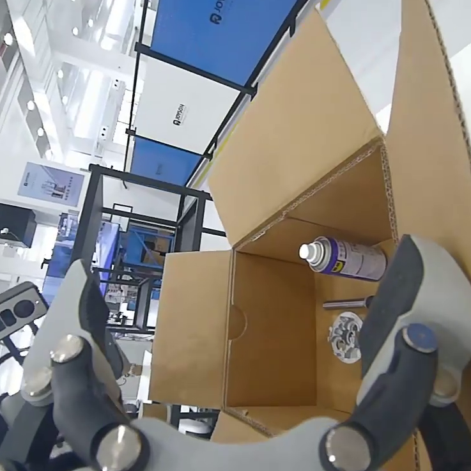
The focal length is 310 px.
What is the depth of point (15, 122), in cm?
442.8
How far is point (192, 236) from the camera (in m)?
1.053
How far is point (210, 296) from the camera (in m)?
0.462
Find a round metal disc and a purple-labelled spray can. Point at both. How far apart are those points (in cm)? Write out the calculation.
Round metal disc: at (344, 338), depth ≈ 35.9 cm
Purple-labelled spray can: at (352, 261), depth ≈ 35.6 cm
Offset across the image ≈ 9.0 cm
Depth offset = 35.9 - 35.6 = 0.3 cm
Straight-line distance = sqrt(offset across the image^2 + depth offset^2) = sqrt(9.0^2 + 0.3^2) = 9.0 cm
